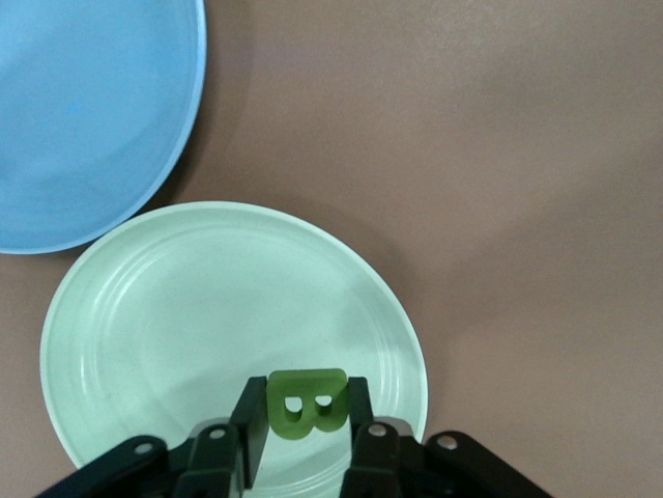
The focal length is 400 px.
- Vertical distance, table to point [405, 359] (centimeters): 2.0
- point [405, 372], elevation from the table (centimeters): 1.9
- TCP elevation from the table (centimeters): 5.8
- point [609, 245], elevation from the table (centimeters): 0.0
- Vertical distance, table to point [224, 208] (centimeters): 2.8
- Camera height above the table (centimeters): 20.4
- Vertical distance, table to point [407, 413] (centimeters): 2.2
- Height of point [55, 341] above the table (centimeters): 2.6
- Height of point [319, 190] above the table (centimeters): 0.0
